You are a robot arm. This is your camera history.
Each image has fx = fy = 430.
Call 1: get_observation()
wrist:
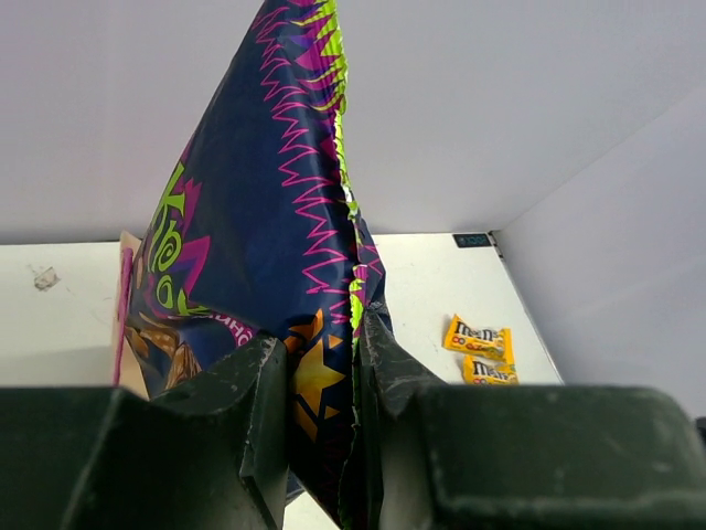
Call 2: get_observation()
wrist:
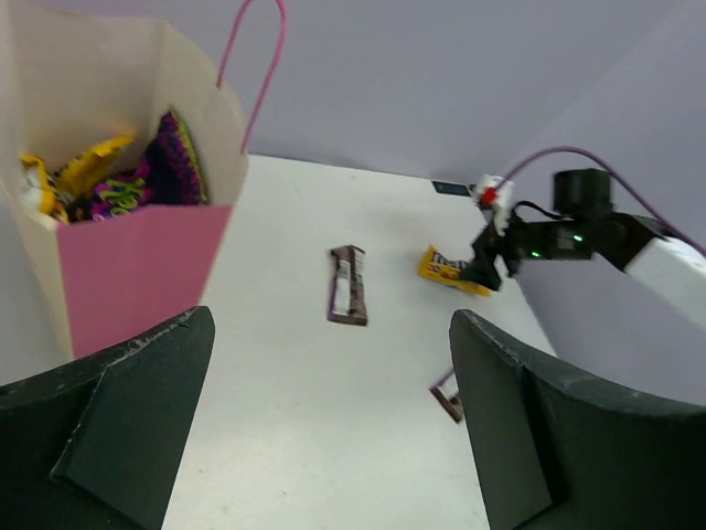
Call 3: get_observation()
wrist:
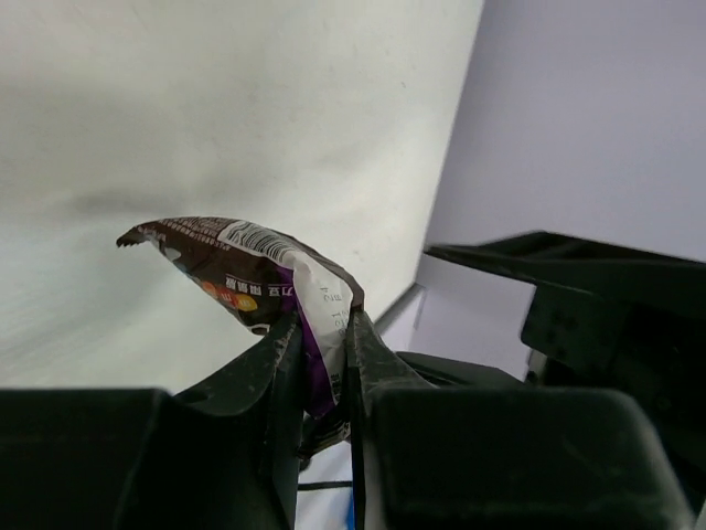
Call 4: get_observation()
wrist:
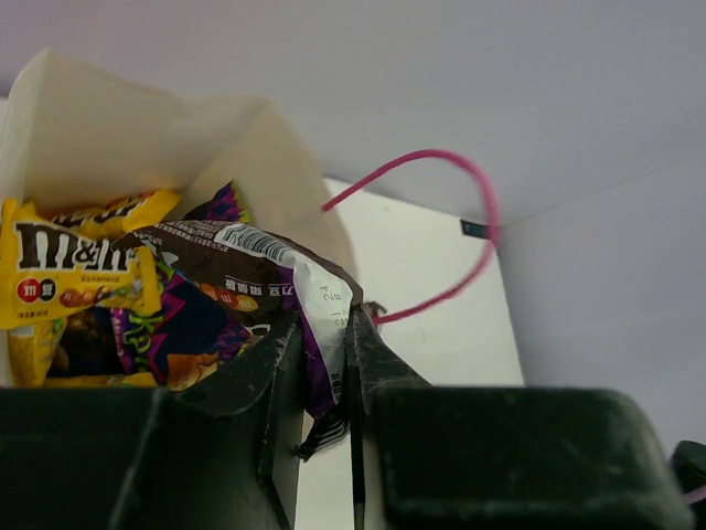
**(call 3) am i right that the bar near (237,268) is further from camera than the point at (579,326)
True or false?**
false

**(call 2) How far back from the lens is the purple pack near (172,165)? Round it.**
Roughly 0.42 meters.

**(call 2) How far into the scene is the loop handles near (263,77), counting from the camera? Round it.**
Approximately 0.60 meters.

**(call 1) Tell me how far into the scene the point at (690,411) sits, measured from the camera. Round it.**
Roughly 0.73 meters.

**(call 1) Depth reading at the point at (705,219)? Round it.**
The camera is 0.69 meters from the point at (705,219).

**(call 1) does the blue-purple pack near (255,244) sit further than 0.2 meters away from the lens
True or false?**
false

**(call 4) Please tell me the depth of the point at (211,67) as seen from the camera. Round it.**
Somewhere near 0.41 meters.

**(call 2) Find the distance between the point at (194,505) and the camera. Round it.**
The point at (194,505) sits about 0.43 meters away.

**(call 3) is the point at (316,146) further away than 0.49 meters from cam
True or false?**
false

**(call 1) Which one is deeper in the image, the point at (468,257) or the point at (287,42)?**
Farther: the point at (468,257)

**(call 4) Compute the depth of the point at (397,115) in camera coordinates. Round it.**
That's 0.52 meters.

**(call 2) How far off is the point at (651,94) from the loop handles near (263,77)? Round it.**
Best guess: 0.65 meters.

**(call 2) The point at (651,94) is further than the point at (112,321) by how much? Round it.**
Roughly 0.36 meters.

